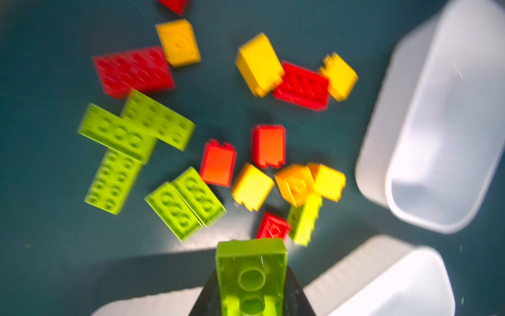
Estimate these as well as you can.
Is the yellow brick seen at (176, 34) closer to the image's left edge than to its right edge?
yes
Trimming one side off the image so that the yellow brick seen at (176, 34) stays in, which side goes, the right or left?
right
